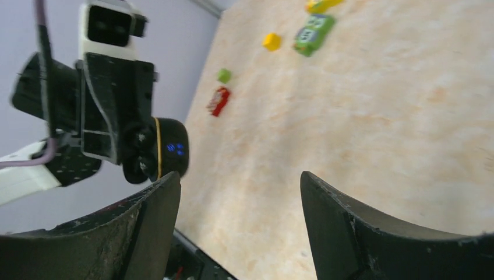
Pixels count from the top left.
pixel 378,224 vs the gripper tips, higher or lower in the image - Lower.
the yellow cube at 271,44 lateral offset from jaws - Right: 5.4 cm.
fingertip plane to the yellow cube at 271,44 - 39.6 cm.
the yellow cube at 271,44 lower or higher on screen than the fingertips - Higher.
